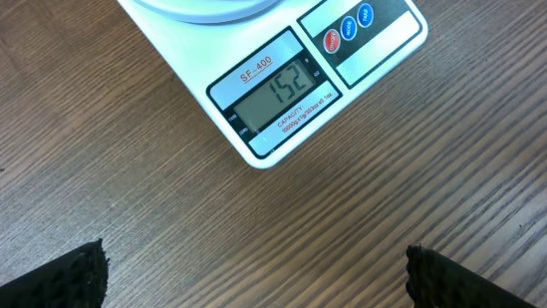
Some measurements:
Q1. how far to strafe and how far to raise or lower to aim at the scale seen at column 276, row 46
A1. right by 0.3 in, then up by 1.6 in

Q2. Suppose you drive the end effector forward by 9 in. Would you still come up short of the scale? True or false?
A2. false

